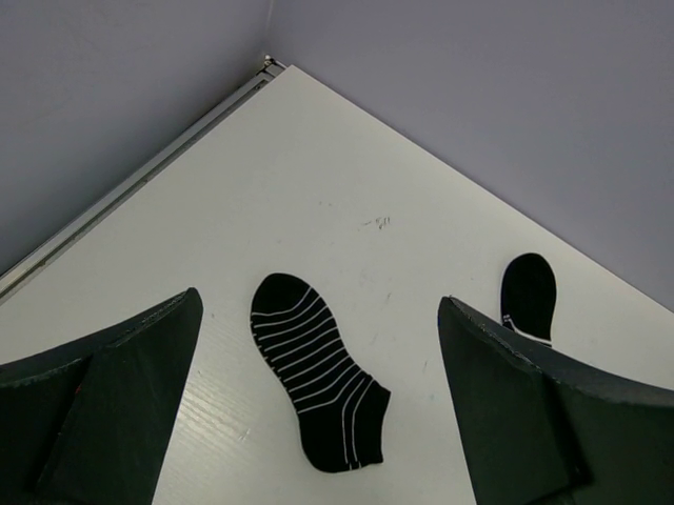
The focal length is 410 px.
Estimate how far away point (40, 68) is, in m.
0.32
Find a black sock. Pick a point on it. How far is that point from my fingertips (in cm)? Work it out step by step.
Where the fingertips would meet: at (319, 304), depth ≈ 14.9 cm
Black sock: at (340, 404), depth ≈ 40.0 cm
Forward = object depth − fingertip depth = 40.0 − 14.9 = 25.1 cm
Right of the fingertips ≈ 1.1 cm
Down from the fingertips ≈ 12.7 cm
Straight-line distance = √(forward² + right² + down²) = √(25.1² + 1.1² + 12.7²) = 28.2 cm
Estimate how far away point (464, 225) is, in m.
0.58
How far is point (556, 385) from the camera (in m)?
0.07
